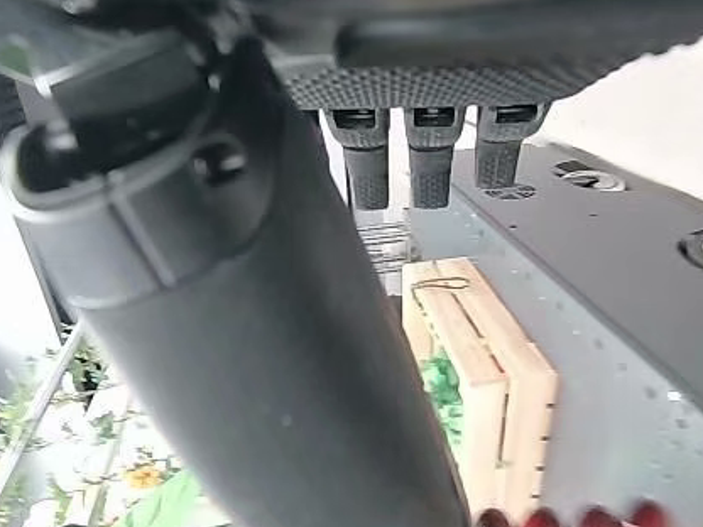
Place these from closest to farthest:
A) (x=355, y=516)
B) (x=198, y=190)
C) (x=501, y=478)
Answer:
(x=198, y=190) → (x=355, y=516) → (x=501, y=478)

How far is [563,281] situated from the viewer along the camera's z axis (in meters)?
0.685

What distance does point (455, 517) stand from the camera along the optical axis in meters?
0.084

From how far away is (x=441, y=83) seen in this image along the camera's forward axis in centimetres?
7.3

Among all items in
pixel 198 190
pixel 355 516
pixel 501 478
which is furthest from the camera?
pixel 501 478

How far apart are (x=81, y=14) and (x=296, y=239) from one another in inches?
1.13

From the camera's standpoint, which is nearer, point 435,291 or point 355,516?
point 355,516

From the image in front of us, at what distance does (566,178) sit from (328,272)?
108.0 cm

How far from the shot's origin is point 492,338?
0.795 m

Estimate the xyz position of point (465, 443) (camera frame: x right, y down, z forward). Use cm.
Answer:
(16.9, 26.6, 74.9)

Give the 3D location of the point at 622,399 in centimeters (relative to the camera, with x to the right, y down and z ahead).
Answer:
(31.0, 15.5, 57.1)

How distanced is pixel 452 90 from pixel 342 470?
57mm

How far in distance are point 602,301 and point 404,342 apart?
0.636m

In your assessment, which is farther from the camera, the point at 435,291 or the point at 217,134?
the point at 435,291

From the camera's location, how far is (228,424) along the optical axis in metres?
0.059

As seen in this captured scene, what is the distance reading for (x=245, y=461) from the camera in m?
0.062

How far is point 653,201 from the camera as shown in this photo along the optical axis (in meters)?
0.864

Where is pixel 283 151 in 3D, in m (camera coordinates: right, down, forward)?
(-0.007, -0.012, 0.053)

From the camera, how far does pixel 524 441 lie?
0.759 meters

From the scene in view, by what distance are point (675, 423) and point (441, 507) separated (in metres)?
0.528

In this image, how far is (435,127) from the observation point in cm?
14.3

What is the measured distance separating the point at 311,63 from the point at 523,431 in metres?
0.784

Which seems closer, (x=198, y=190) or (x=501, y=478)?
(x=198, y=190)
